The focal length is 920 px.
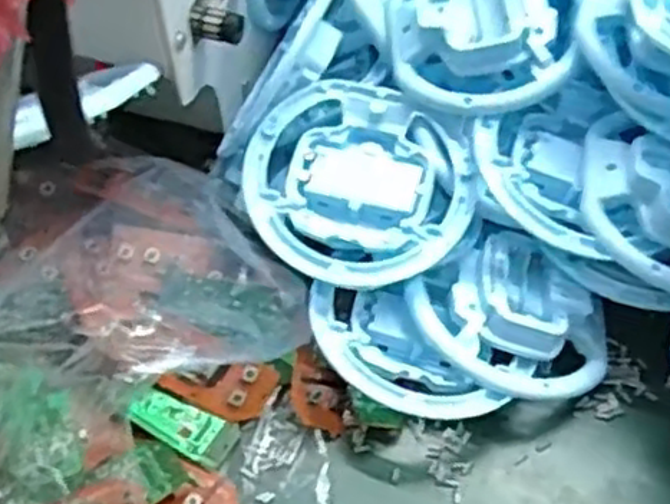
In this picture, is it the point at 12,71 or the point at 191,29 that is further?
the point at 191,29

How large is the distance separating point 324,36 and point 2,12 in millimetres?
238

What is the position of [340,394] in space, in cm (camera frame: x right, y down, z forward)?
(0.3, 6.5, 42.5)

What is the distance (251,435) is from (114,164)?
0.482 ft

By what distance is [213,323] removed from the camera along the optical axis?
1.409 ft

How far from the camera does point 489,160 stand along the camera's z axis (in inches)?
16.42

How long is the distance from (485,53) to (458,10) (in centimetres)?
2.8

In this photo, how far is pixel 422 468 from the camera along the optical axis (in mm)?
415

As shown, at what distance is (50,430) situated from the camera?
1.313 ft

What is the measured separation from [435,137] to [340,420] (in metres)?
0.14

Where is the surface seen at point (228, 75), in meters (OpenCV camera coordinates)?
(-0.057, -0.094, 0.493)

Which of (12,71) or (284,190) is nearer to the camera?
(12,71)

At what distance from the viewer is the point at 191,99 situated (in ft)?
1.48

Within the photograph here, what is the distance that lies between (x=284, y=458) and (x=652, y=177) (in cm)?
20.5

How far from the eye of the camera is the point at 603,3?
0.42 meters

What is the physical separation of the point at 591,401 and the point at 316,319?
0.445ft

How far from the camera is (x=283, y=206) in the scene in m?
0.43

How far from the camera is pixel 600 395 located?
0.43 meters

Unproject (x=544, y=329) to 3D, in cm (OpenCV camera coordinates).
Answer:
(9.4, 3.5, 41.3)

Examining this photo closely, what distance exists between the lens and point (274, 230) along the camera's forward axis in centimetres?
42.0

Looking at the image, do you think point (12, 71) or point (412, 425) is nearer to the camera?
point (12, 71)
